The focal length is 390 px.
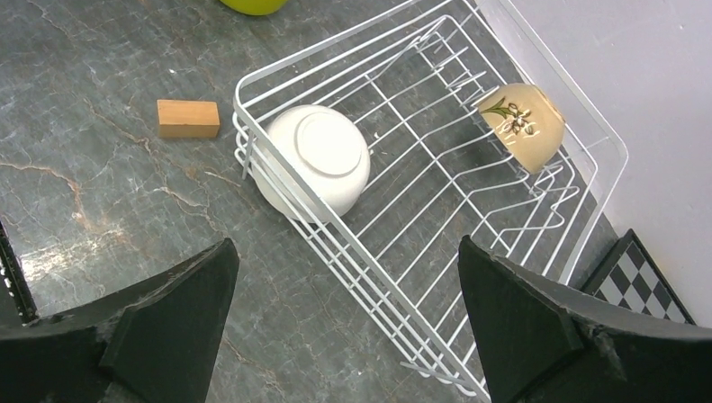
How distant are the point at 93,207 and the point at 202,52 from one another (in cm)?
18.9

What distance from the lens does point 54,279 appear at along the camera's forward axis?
0.27m

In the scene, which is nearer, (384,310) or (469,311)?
(469,311)

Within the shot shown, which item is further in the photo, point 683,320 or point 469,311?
point 683,320

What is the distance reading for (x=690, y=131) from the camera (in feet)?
1.78

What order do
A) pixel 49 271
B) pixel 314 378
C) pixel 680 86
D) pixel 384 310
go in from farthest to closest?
pixel 680 86 → pixel 384 310 → pixel 314 378 → pixel 49 271

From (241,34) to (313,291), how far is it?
287mm

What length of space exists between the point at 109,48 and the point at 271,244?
0.764 ft

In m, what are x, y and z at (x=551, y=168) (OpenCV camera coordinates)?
(0.304, -0.051, 0.607)

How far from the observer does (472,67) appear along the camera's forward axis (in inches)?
23.83

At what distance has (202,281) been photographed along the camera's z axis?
0.368 ft

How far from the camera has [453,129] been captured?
0.53 m

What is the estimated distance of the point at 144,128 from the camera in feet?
1.12

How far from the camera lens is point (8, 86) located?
302mm

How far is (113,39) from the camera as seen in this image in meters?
0.35

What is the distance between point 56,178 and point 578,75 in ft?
2.29

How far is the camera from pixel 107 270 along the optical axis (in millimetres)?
291

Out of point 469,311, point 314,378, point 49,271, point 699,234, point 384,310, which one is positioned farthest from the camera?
point 699,234

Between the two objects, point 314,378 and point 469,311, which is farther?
point 314,378

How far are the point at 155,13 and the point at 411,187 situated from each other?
32.6 cm

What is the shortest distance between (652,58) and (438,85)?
0.30 meters

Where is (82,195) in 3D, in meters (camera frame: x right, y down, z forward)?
(-0.214, -0.005, 0.300)

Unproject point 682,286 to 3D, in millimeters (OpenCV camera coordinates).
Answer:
(513, 134, 612)
